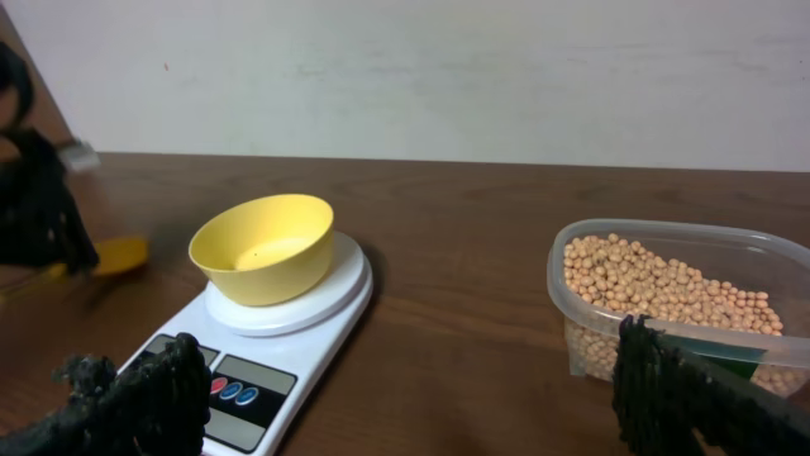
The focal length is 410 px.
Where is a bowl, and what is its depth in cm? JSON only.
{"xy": [260, 248], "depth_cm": 38.0}
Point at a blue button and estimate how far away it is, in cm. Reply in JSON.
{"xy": [232, 390], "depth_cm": 27.9}
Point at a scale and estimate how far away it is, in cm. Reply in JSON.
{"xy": [268, 346], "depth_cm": 30.8}
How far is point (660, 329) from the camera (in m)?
0.22
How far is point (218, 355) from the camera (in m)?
0.31
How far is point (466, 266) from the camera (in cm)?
40.0
